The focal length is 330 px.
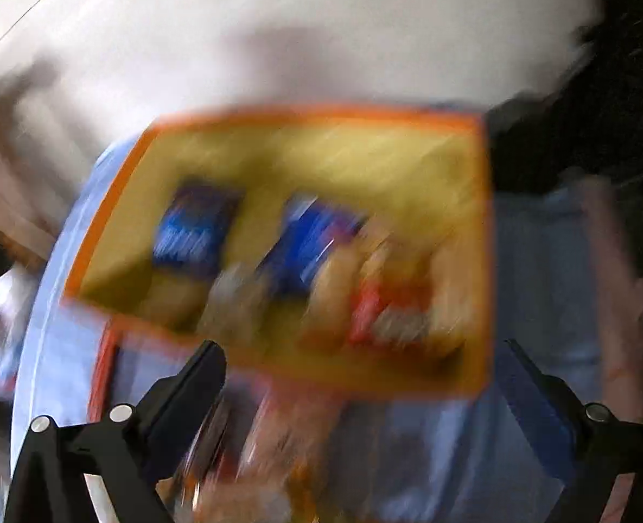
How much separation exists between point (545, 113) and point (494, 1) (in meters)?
0.124

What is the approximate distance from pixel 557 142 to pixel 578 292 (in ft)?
0.552

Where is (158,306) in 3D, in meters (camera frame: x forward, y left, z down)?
(0.323, 0.175, 0.048)

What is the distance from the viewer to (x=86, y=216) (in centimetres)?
46.3

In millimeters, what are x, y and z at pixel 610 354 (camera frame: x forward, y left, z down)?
(253, -311, 109)

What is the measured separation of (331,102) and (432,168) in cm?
15.8

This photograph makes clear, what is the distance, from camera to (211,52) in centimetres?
31.8

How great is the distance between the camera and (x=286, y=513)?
211 mm

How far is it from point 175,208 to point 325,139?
0.615 feet

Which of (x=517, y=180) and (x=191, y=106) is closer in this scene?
(x=517, y=180)

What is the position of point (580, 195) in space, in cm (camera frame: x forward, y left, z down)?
(31.5, -31.8, -8.0)

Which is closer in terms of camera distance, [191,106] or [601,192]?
[601,192]

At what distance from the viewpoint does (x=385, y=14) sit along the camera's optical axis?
10.08 inches

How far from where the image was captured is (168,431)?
0.073 m

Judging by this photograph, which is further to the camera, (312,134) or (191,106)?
(191,106)

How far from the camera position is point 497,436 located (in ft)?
0.823

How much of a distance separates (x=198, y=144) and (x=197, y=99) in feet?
0.378

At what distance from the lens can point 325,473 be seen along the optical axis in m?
0.253

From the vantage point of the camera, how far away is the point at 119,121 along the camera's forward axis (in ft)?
1.400

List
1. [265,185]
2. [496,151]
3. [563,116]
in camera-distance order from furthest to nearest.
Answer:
1. [265,185]
2. [496,151]
3. [563,116]

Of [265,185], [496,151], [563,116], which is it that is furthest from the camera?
[265,185]

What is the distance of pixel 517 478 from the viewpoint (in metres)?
0.228

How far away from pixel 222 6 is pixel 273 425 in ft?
1.336
